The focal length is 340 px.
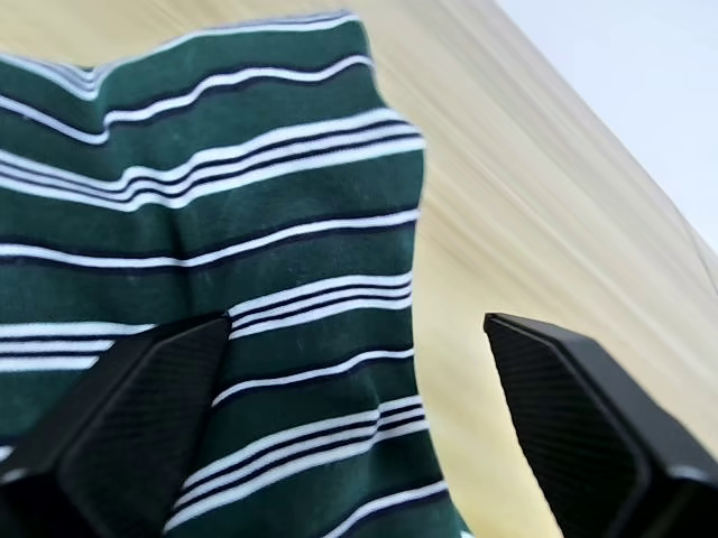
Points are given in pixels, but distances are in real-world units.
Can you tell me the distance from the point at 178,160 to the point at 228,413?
0.223 ft

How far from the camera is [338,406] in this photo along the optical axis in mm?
85

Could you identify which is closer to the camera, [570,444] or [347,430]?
[570,444]

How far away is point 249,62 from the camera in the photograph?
0.096m

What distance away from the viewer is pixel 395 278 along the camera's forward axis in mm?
97

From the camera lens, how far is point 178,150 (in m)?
0.093

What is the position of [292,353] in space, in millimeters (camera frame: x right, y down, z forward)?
(-17, 16, 87)

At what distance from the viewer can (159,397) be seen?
0.063 meters

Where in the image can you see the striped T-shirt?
[203,179]

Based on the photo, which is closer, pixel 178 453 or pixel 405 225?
pixel 178 453

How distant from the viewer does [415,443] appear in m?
0.090

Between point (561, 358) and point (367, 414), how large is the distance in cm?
4.6

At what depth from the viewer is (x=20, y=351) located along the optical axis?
0.198 ft

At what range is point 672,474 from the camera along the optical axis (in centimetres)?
4.3

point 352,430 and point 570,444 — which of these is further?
point 352,430

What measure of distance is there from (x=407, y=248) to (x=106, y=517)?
0.280 feet

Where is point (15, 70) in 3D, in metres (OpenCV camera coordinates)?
(-0.086, -0.055, 0.082)

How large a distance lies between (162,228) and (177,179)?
14mm
